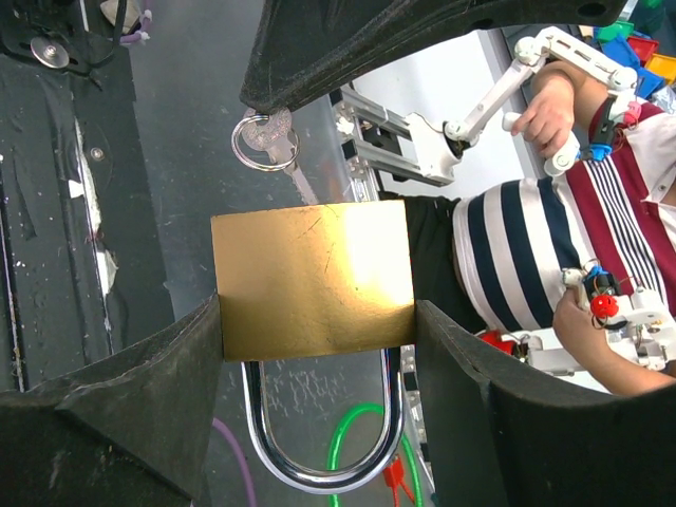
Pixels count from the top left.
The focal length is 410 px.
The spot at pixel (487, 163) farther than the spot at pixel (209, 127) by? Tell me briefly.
by 1.693 m
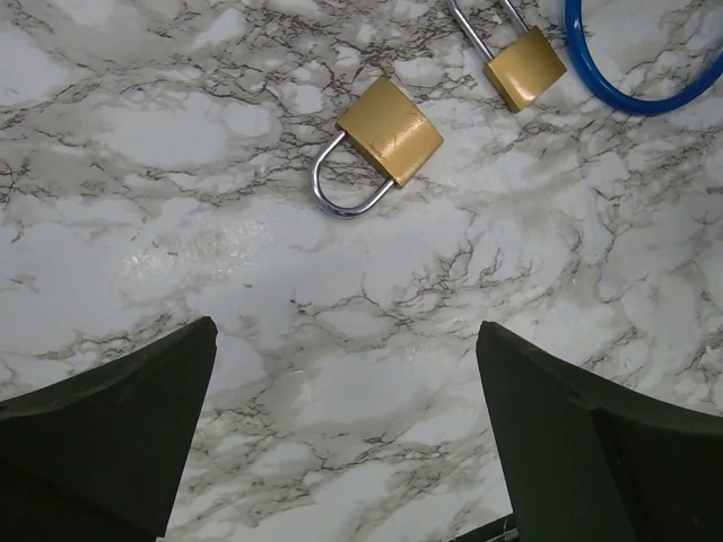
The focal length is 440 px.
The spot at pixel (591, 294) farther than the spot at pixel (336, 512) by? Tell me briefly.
by 0.052 m
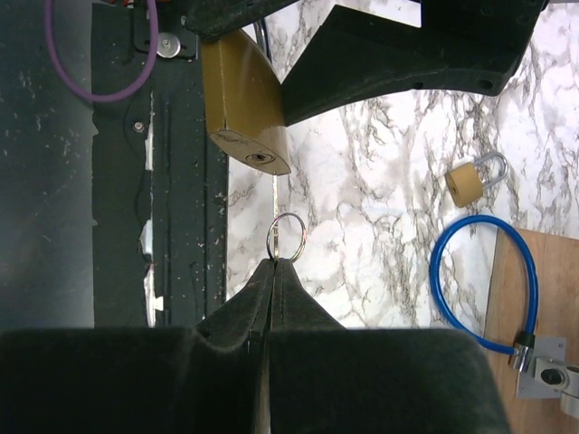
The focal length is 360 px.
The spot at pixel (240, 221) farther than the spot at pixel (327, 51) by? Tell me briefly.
by 0.256 m
